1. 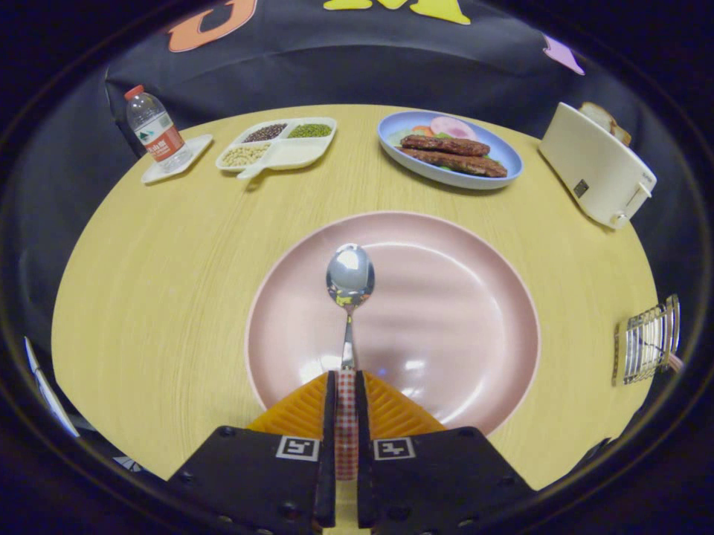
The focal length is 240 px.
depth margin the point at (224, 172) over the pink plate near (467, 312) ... 106 mm
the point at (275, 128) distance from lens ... 313 mm
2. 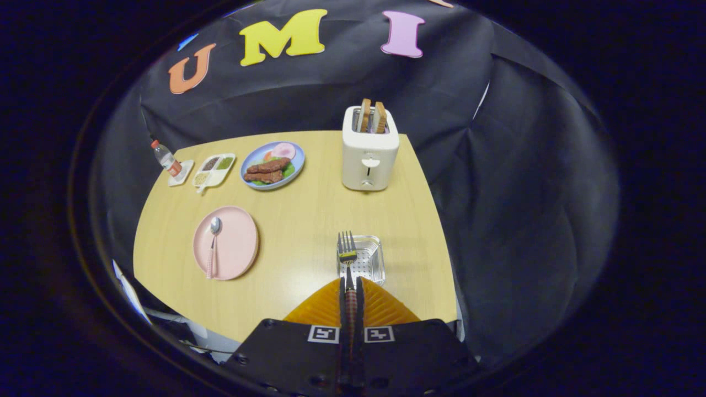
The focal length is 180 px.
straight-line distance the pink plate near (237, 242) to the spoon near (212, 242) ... 83 mm
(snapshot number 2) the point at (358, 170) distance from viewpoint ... 405 mm
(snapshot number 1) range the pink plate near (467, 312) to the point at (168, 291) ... 270 mm
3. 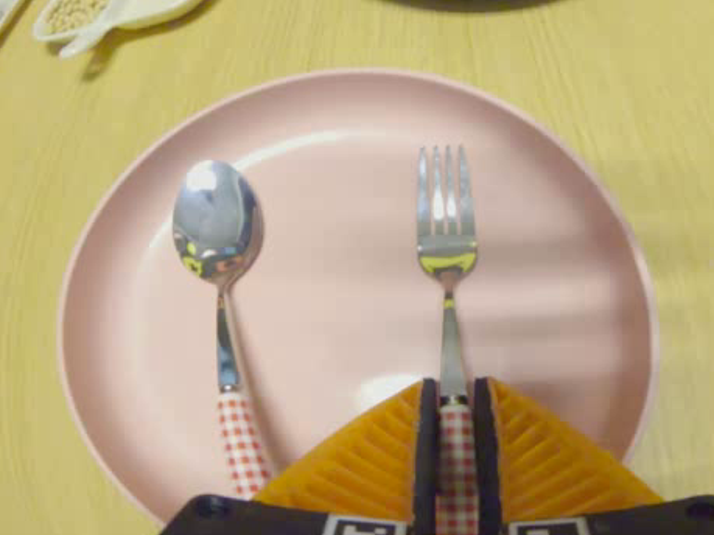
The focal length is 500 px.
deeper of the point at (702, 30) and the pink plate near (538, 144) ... the point at (702, 30)
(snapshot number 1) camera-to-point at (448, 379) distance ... 142 mm
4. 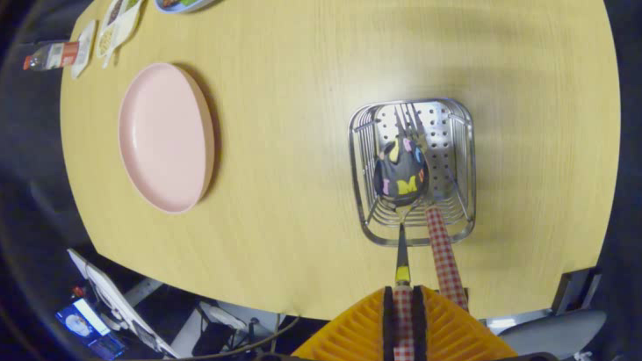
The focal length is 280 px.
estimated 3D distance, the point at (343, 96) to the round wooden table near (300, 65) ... 62 mm
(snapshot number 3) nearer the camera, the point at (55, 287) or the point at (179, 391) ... the point at (179, 391)
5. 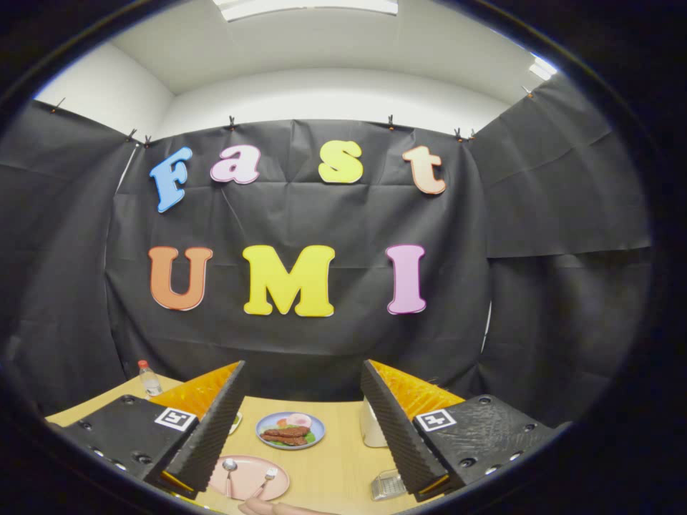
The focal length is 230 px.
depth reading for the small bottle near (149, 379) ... 394 mm
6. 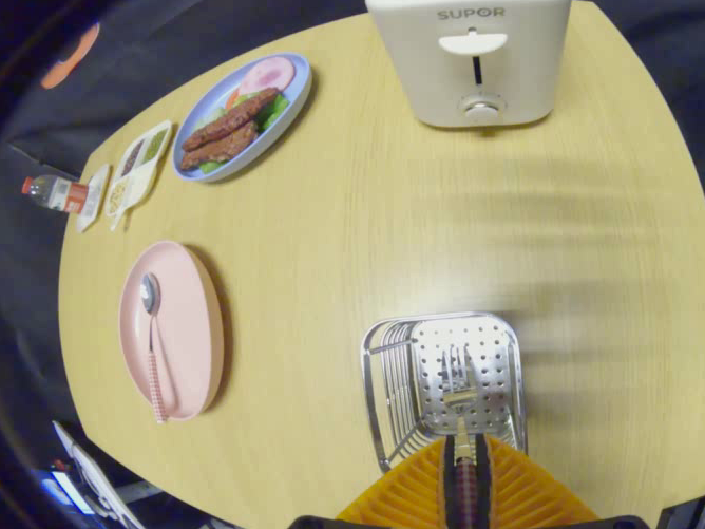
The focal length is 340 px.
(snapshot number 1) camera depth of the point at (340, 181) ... 254 mm
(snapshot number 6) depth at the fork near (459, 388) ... 228 mm
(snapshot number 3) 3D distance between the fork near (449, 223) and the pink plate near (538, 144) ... 45 mm
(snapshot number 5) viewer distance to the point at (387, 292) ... 869 mm
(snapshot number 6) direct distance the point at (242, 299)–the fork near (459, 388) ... 224 mm
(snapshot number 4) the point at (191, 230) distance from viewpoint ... 399 mm
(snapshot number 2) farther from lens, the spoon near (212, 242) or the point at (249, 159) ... the point at (249, 159)
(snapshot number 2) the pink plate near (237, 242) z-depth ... 342 mm
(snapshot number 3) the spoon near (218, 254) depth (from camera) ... 177 mm
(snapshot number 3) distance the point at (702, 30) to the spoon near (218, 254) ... 277 mm
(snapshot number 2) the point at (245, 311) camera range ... 248 mm
